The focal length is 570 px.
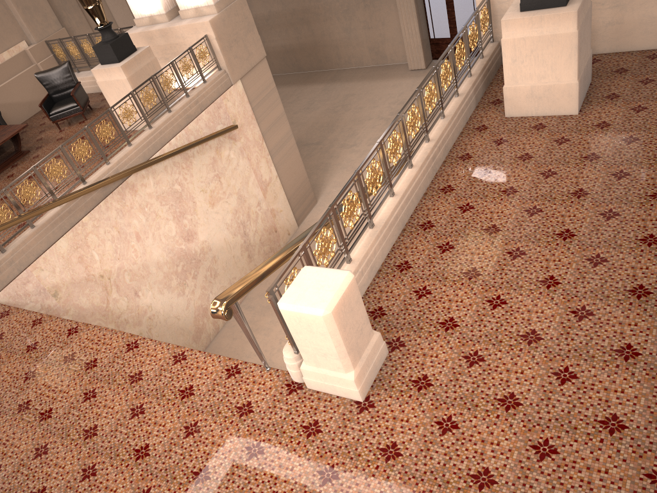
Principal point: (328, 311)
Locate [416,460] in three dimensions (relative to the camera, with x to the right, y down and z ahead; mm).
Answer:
(520, 879, 3331)

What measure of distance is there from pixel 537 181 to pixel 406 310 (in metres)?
1.79

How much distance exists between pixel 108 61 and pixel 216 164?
2.04 meters

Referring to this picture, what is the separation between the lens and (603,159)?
4869 mm

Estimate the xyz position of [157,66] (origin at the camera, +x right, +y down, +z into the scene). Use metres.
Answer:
(-2.54, -3.64, 8.40)

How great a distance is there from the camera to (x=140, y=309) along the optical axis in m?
7.93

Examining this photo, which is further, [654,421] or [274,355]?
[274,355]

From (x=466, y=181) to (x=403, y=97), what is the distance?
9467mm

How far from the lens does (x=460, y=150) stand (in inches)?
221

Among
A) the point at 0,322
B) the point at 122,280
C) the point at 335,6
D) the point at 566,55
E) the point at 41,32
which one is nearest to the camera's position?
the point at 566,55

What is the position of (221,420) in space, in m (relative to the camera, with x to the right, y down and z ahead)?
(-0.76, 0.77, 3.99)

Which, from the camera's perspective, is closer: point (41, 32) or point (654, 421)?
point (654, 421)

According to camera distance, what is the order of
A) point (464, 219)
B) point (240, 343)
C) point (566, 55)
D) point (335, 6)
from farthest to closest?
point (335, 6)
point (240, 343)
point (566, 55)
point (464, 219)

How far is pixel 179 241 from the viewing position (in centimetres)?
840

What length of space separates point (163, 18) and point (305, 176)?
358 cm

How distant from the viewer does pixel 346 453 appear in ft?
11.5

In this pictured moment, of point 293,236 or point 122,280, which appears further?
point 293,236

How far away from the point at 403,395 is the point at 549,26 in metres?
3.70

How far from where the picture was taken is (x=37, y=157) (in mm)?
9074

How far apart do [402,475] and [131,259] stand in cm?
564

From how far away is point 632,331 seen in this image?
354 cm

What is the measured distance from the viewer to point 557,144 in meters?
5.23

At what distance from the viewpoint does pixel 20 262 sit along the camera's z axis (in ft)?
21.0
